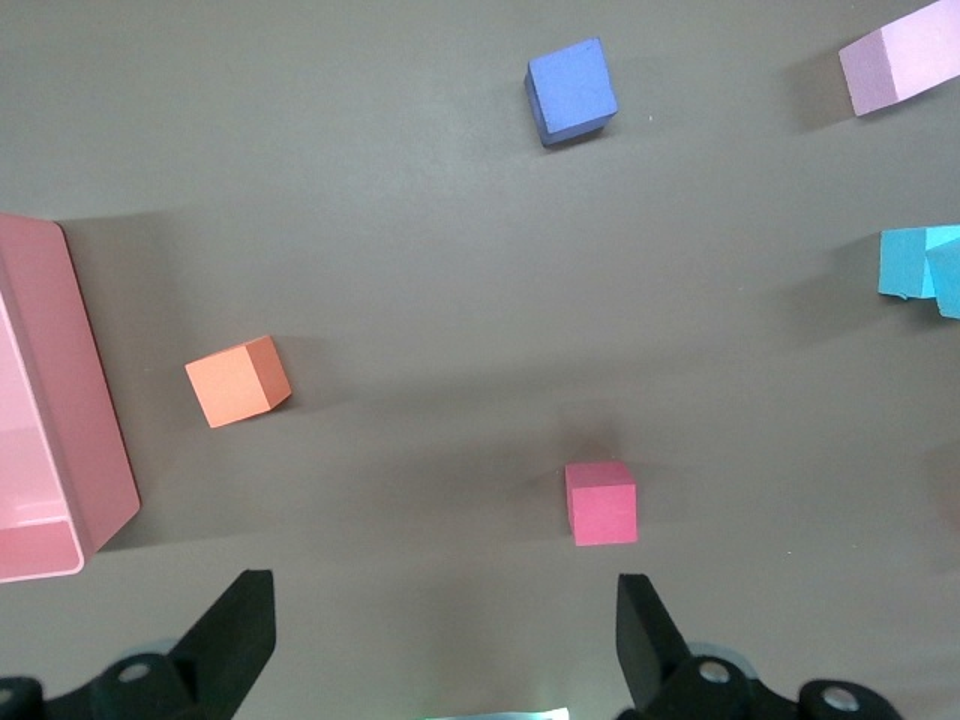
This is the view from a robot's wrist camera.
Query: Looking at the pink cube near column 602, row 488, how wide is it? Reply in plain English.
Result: A grasp on the pink cube near column 602, row 488 requires a jaw opening of about 6.1 centimetres.
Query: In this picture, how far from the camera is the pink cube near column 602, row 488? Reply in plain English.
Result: The distance from the camera to the pink cube near column 602, row 488 is 52.7 centimetres.
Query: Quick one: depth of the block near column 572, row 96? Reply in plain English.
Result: In camera coordinates, the block near column 572, row 96 has a depth of 46.1 centimetres.
